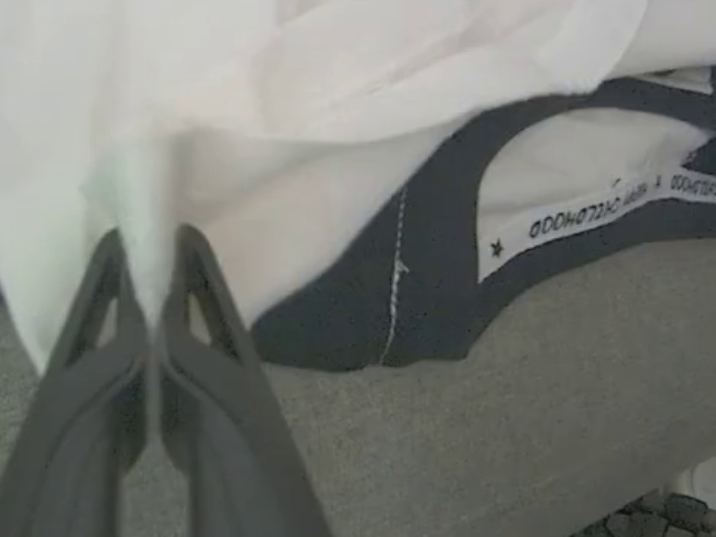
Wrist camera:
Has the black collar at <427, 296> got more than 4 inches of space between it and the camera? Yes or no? yes
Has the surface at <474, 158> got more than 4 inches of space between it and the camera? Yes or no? yes
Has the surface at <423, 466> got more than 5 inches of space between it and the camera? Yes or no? yes
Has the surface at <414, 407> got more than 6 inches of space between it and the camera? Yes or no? yes
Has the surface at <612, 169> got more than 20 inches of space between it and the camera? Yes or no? no
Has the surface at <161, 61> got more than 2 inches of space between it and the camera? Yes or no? yes
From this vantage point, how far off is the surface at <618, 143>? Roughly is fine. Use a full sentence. The distance from the camera to the surface at <618, 143> is 9 inches.
